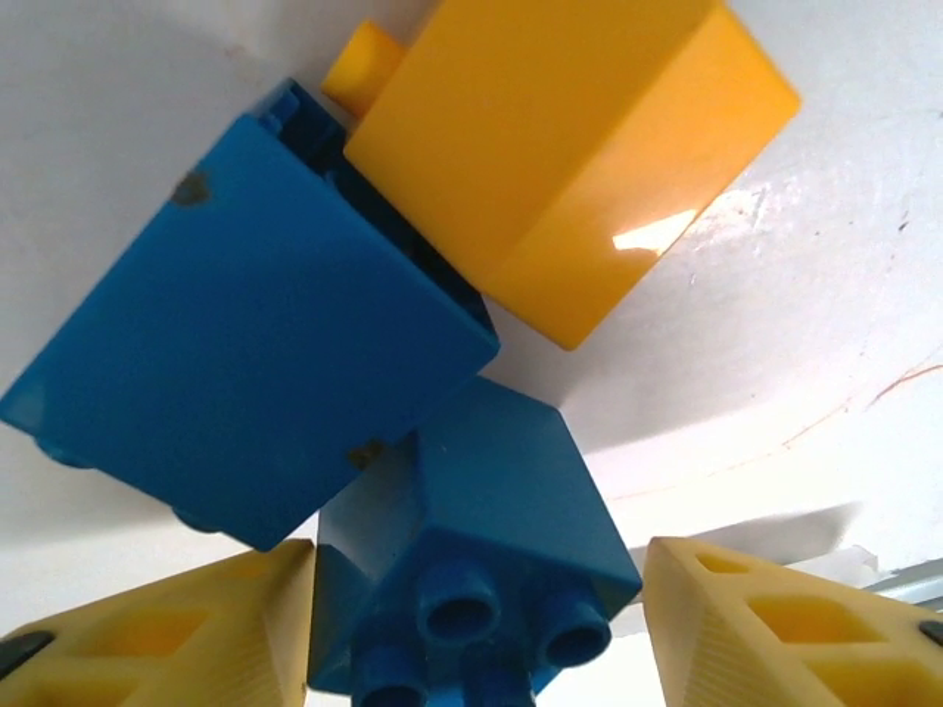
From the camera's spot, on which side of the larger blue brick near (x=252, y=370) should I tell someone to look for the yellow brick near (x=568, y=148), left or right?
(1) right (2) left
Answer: (1)
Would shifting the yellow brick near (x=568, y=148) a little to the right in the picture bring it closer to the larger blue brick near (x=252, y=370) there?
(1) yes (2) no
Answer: (2)
